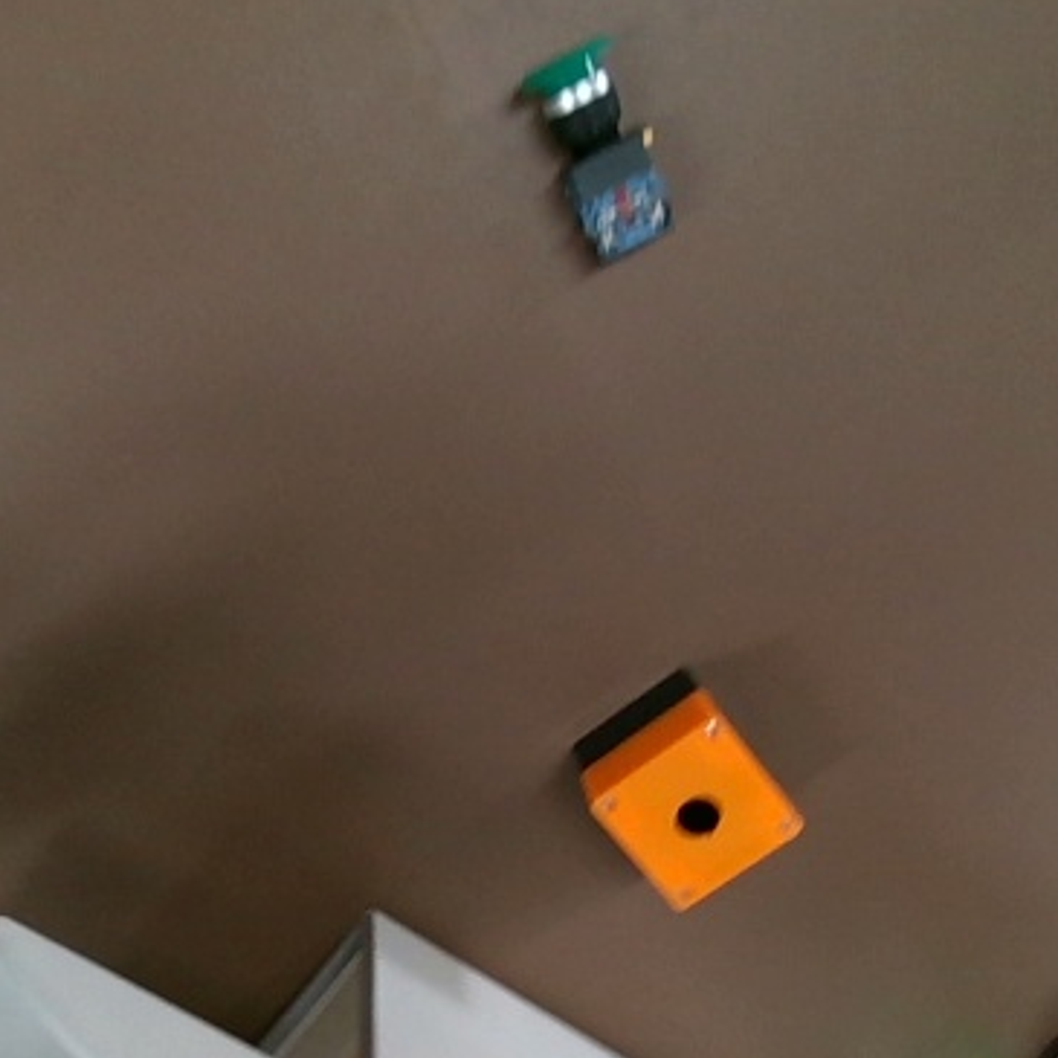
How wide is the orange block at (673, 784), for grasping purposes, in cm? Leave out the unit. 7.4
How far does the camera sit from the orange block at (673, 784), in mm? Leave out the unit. 520
